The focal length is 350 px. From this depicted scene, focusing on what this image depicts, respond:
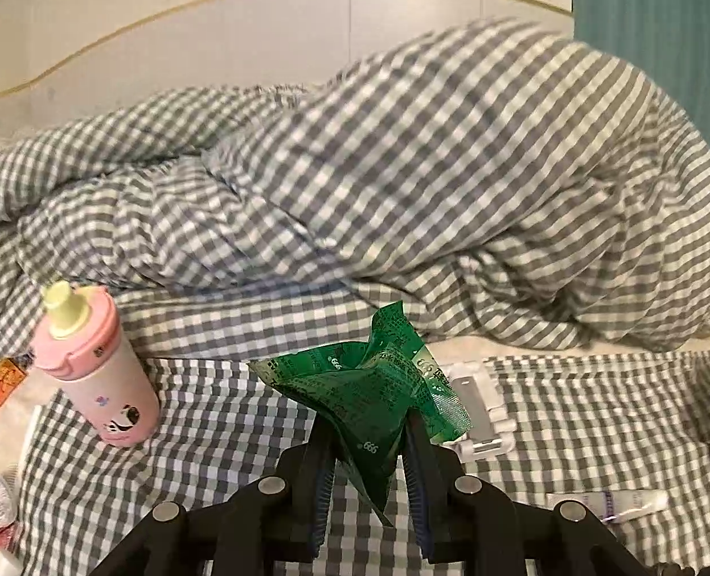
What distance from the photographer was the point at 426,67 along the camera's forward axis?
0.734 feet

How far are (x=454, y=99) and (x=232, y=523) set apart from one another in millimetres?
275

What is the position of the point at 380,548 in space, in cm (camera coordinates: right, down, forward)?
(1.6, 17.3, 18.7)

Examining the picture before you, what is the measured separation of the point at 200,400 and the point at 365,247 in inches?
8.37

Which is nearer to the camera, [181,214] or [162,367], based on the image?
[181,214]

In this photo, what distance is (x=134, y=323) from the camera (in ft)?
1.017

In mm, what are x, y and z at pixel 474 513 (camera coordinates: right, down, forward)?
(26, 48, 61)

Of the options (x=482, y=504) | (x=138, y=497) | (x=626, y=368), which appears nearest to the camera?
(x=482, y=504)

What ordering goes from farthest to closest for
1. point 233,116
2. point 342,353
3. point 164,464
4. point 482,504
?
point 233,116, point 164,464, point 342,353, point 482,504

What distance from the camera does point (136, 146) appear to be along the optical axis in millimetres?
314

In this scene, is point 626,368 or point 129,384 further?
point 626,368

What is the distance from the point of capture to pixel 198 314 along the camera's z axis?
0.312m

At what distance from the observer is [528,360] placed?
12.54 inches

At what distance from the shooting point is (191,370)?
0.321m

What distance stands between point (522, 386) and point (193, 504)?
307 mm

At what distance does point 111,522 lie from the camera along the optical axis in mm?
185

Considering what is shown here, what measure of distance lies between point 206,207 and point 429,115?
0.629ft

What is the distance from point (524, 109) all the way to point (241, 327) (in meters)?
0.308

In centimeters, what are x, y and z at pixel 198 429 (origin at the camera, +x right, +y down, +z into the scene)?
(-14.4, 12.5, 27.9)

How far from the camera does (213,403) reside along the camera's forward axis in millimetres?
300

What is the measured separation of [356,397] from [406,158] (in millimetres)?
199

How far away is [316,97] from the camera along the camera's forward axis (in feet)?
0.796
